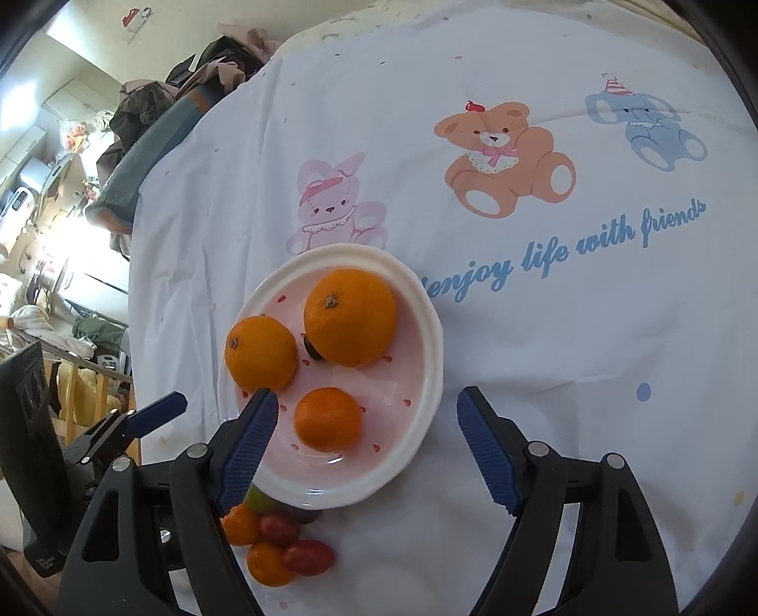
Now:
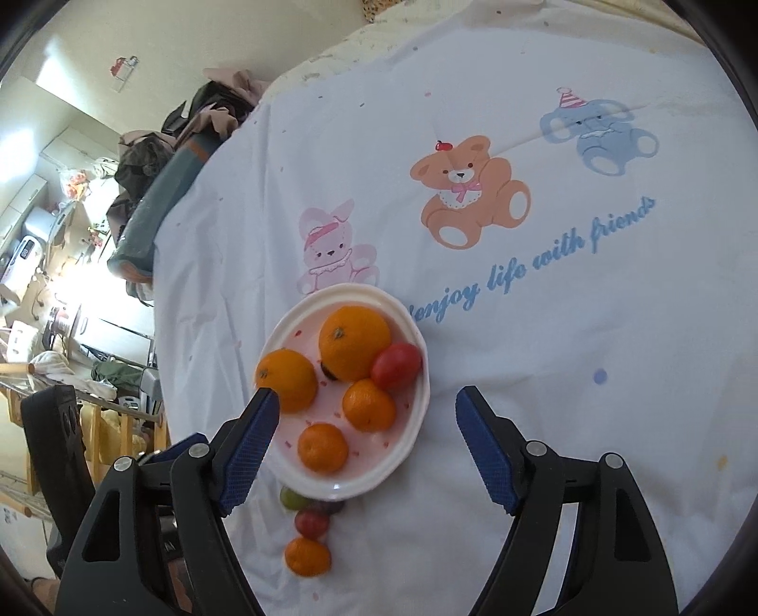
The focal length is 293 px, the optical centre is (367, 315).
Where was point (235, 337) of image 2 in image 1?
[211, 298]
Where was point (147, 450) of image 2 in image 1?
[121, 410]
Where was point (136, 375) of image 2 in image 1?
[116, 334]
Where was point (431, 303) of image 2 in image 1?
[450, 277]
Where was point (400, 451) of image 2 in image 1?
[398, 458]
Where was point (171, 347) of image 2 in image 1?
[144, 304]
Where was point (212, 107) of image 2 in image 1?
[221, 60]
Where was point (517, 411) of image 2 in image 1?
[547, 422]
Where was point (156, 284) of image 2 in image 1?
[135, 235]
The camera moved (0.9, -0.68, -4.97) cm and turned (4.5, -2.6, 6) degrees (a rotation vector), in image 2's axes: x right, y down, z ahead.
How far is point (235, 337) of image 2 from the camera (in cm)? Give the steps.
Match in image 1: (211, 298)
Lens distortion: too large to triangulate
Depth by eye ≈ 36.6 cm
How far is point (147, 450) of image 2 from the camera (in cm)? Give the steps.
Match in image 1: (121, 410)
Lens distortion: too large to triangulate
Depth by eye ≈ 130.1 cm
